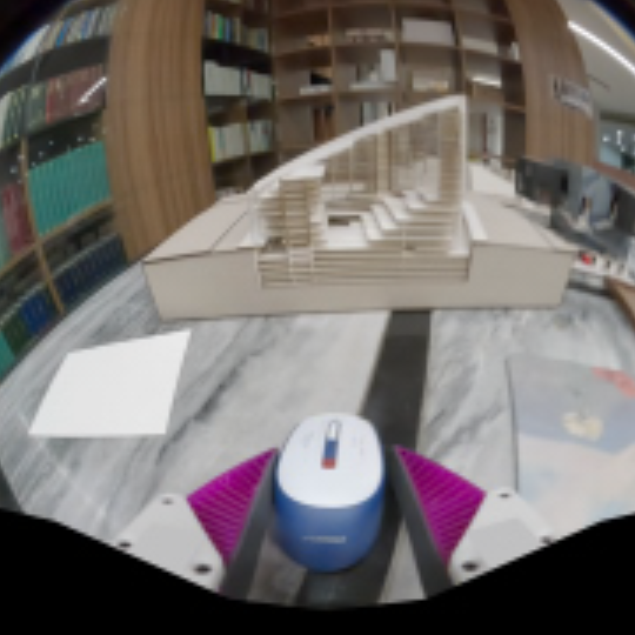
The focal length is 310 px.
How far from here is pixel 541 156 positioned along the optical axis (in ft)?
5.730

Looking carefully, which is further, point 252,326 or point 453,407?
point 252,326

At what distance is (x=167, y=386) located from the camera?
26.8cm

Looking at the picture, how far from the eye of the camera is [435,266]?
31.7cm

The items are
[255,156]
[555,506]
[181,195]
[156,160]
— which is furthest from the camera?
[255,156]

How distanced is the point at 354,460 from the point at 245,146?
2.446 m

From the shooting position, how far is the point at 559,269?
0.993ft

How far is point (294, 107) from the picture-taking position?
8.747 feet

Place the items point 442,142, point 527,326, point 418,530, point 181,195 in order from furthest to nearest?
point 181,195 → point 527,326 → point 442,142 → point 418,530

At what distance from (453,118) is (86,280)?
1.415m

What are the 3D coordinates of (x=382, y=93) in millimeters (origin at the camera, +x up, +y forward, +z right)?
(1963, 2113, 542)

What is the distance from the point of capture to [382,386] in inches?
10.10

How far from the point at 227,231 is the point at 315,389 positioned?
234mm

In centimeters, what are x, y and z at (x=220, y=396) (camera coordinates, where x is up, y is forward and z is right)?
(-6.9, 25.6, -8.6)

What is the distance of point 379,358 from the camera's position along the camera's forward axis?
28.7cm

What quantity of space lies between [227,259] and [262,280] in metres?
0.046

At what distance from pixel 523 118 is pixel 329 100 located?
1805 mm

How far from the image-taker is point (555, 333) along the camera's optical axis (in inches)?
11.40

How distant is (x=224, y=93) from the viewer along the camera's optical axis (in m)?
1.674

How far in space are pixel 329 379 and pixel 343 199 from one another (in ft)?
0.814

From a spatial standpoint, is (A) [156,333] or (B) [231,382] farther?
(A) [156,333]

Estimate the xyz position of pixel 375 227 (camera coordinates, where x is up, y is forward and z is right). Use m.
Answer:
(0.101, 0.332, 0.064)
